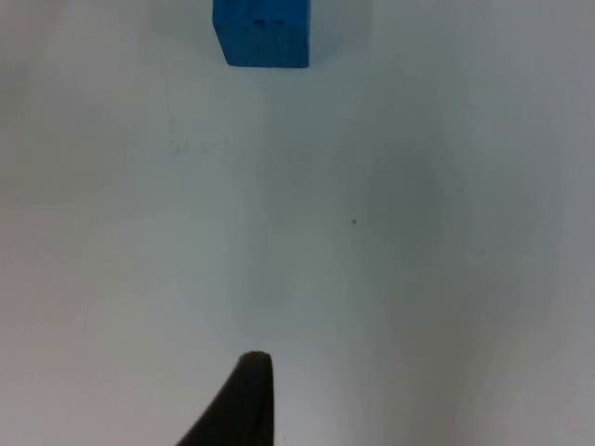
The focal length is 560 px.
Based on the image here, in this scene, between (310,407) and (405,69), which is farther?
(405,69)

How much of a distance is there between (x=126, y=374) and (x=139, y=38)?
203 millimetres

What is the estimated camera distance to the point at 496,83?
338mm

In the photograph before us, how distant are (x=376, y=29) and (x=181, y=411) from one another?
0.252 metres

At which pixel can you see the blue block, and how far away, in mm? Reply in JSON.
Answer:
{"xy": [260, 33], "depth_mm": 304}

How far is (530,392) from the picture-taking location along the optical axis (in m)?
0.311

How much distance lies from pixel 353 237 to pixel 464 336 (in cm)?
8.3

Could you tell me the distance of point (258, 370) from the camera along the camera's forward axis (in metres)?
0.106

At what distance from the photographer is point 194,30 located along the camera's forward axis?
352mm

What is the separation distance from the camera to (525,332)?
0.316m

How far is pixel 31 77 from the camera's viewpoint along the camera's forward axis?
13.87 inches

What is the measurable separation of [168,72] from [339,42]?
0.348 feet

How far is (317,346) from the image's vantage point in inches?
12.58

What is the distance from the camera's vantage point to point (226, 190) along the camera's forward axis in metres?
0.336

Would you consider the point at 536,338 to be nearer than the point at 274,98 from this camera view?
Yes

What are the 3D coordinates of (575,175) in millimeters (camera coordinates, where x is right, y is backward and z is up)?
(160, -328, 37)

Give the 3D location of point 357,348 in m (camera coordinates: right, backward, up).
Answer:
(0.034, -0.318, -0.062)
